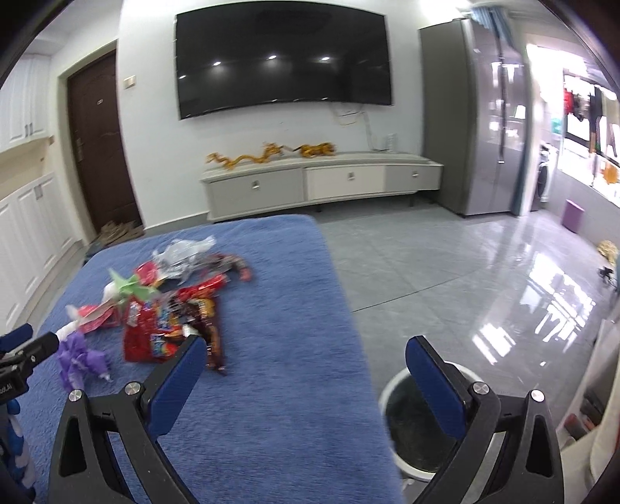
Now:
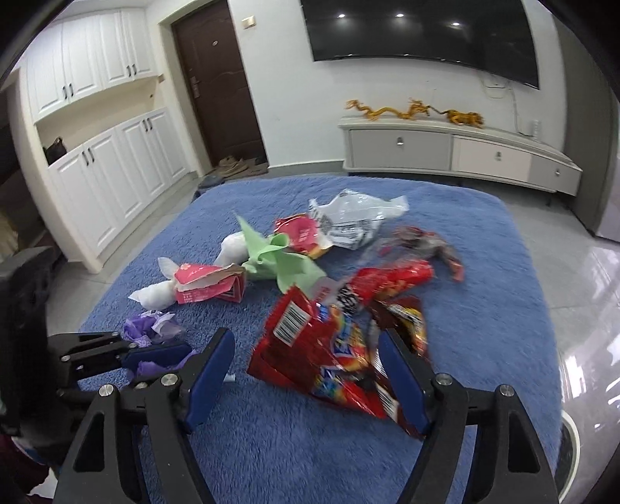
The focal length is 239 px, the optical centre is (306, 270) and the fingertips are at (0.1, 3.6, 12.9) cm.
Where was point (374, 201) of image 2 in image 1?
[190, 244]
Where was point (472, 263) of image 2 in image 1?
[266, 267]
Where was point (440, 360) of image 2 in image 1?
[233, 329]
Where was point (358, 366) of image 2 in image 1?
[176, 334]
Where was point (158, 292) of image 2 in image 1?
[69, 330]
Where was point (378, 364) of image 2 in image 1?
[187, 333]
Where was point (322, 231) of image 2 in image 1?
[162, 270]
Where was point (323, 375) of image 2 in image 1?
[153, 340]
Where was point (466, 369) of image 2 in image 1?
[251, 331]
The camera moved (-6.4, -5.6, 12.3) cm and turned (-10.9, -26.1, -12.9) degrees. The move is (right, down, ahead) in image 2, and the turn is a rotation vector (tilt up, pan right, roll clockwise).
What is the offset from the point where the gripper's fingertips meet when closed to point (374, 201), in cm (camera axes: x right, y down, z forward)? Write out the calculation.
Same point in image 1: (190, 244)
Lens distortion: too large to triangulate
Estimated depth ~ 22.6 cm
Right of the camera ~ 6.8 cm
Down from the camera ~ -6.8 cm
From the fingertips = (right, down, depth) - fingertips = (6.8, -6.8, 22.6) - (0.1, 3.6, 12.9) = (6.7, -10.4, 9.7) cm
Between the fingers? no
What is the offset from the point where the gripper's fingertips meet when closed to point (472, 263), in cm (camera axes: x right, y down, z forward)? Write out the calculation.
Same point in image 1: (266, 267)
Lens distortion: too large to triangulate
Estimated depth ~ 19.9 cm
Right of the camera ~ 16.8 cm
Down from the camera ~ -0.7 cm
From the fingertips = (right, down, depth) - fingertips = (16.8, -0.7, 19.9) - (0.1, 3.6, 12.9) = (16.7, -4.3, 7.0) cm
Between the fingers? no
